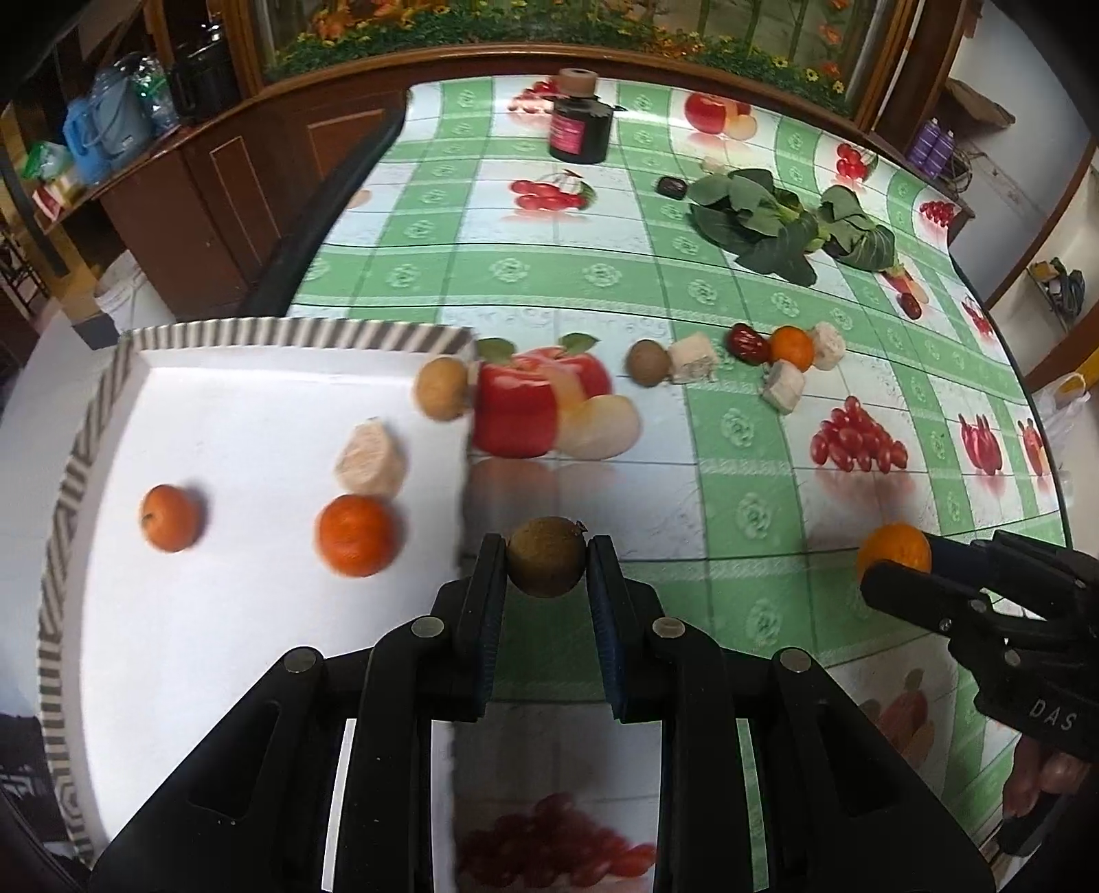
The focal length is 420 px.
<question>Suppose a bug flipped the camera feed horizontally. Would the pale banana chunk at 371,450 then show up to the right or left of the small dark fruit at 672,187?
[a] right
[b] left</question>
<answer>[a] right</answer>
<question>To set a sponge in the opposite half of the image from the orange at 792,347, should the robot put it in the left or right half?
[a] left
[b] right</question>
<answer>[a] left</answer>
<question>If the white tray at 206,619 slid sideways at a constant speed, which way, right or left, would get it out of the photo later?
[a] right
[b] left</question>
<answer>[a] right</answer>
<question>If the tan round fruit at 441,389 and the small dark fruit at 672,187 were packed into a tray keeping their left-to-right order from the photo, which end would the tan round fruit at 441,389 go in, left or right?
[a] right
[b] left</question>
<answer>[b] left</answer>
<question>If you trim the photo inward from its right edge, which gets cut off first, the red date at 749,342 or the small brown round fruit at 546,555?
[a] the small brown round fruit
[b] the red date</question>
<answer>[b] the red date</answer>
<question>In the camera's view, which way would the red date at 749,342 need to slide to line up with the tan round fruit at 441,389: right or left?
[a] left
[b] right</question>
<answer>[a] left</answer>
